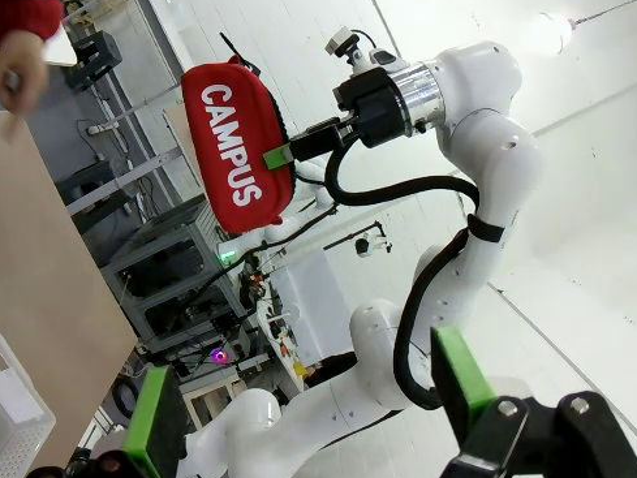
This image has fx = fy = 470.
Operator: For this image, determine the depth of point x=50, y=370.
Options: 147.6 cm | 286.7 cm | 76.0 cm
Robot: 76.0 cm
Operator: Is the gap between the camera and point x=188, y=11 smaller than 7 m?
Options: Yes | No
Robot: Yes
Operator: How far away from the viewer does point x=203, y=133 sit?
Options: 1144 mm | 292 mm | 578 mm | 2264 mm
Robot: 578 mm
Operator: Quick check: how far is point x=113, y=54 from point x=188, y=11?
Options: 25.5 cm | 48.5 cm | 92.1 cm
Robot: 92.1 cm
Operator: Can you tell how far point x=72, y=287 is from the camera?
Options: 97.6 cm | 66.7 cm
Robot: 97.6 cm
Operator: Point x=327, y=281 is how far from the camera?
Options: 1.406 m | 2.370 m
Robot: 2.370 m
